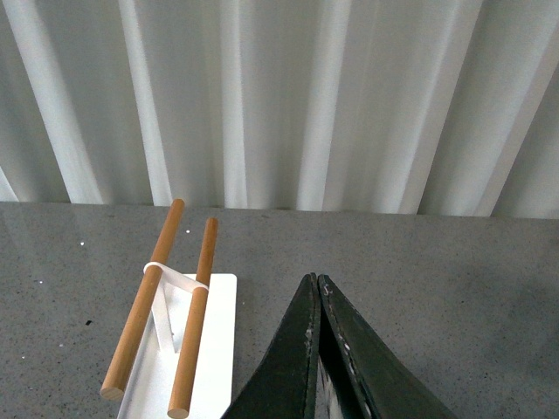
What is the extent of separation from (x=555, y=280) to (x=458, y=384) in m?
0.301

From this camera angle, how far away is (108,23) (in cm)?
52.1

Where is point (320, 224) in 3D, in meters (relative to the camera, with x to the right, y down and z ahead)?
(0.077, 0.018, 0.644)

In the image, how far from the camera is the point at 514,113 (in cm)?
56.5

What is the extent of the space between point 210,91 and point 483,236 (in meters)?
0.553

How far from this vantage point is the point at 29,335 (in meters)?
0.405

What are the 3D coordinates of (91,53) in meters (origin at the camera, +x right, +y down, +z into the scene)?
(-0.293, -0.251, 0.539)

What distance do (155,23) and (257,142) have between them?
229mm

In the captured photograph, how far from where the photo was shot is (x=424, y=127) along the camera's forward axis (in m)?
0.580

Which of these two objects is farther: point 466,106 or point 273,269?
point 466,106

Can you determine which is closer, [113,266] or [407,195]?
[113,266]

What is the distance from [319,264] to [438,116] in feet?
1.034

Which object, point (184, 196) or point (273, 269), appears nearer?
point (273, 269)

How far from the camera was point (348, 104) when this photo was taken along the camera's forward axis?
1.846ft

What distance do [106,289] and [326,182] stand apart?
0.397 metres

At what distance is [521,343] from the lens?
0.435m

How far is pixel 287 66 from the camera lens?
1.784ft

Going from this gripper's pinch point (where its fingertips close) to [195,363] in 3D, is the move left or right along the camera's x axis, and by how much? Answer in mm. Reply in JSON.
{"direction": "left", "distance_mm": 72}

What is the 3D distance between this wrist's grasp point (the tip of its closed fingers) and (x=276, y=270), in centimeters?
43.1

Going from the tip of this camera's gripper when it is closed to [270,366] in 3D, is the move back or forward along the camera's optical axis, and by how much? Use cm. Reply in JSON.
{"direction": "back", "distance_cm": 3.7}

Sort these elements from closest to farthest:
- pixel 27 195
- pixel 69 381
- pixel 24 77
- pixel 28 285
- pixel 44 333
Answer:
pixel 69 381
pixel 44 333
pixel 28 285
pixel 24 77
pixel 27 195

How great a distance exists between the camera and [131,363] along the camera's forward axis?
23.5cm

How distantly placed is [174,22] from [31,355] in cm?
47.0

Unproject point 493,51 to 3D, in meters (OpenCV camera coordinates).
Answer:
(0.336, -0.256, 0.542)

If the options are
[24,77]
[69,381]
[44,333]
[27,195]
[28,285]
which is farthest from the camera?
[27,195]

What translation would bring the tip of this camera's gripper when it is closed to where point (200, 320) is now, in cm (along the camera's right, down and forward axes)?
(-7.6, 6.9, 19.5)

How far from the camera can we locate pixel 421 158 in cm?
61.7
